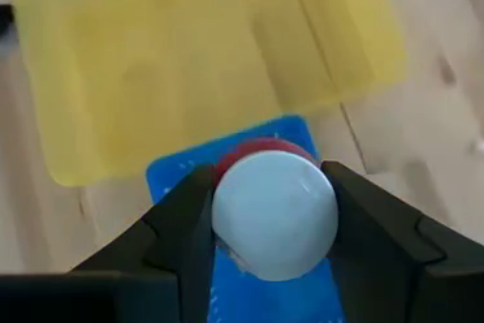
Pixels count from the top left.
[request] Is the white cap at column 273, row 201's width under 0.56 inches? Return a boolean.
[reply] False
